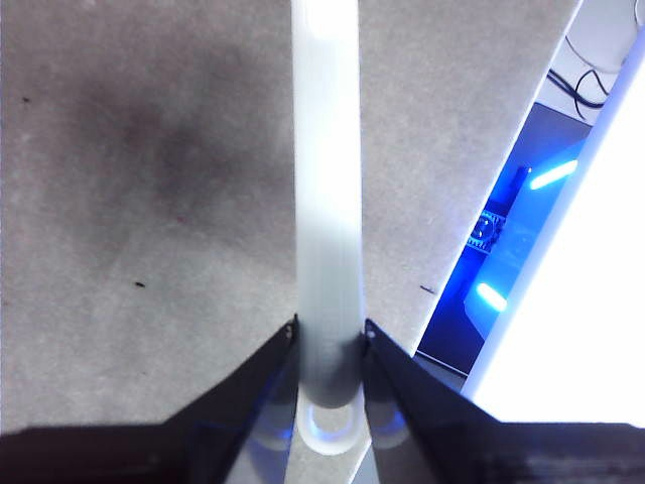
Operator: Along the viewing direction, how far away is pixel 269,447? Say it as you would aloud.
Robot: four inches
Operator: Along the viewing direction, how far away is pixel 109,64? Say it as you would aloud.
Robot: ten inches
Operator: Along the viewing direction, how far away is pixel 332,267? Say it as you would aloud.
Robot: four inches
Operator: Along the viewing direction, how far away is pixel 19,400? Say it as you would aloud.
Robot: ten inches
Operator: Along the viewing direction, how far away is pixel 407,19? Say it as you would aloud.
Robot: nine inches
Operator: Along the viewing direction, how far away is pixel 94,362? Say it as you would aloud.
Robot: ten inches
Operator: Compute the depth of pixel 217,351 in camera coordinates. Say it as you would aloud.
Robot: ten inches
